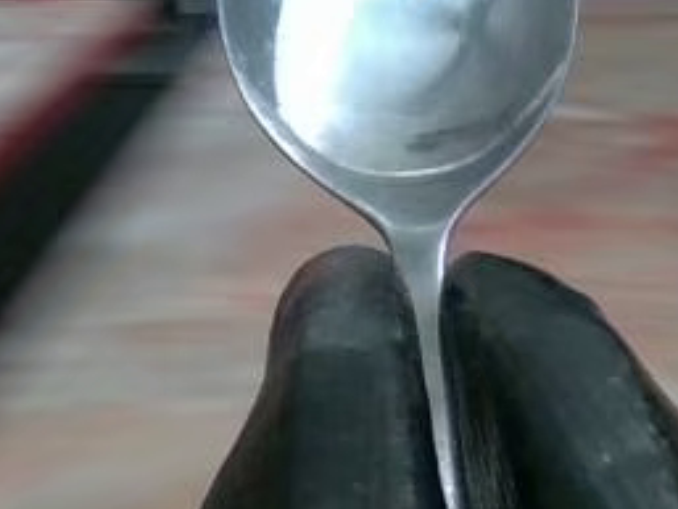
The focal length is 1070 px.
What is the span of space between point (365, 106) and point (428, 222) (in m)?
0.015

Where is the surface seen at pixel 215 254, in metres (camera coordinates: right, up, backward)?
(-0.046, 0.001, -0.388)

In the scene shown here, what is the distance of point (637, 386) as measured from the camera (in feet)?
0.237

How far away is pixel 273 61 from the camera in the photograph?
11.8cm

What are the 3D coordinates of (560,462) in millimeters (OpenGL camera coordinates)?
(13, -13, -66)

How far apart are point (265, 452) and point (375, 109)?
0.188 feet

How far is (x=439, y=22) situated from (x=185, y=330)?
236mm

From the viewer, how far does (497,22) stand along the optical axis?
117 millimetres

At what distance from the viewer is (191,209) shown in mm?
430

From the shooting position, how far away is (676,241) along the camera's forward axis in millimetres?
373

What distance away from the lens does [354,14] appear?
11.8 centimetres

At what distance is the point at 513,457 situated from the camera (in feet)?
0.227

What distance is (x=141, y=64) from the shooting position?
0.727 metres

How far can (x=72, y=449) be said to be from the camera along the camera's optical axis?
0.941 feet

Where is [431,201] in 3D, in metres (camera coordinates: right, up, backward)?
(0.010, 0.006, -0.113)
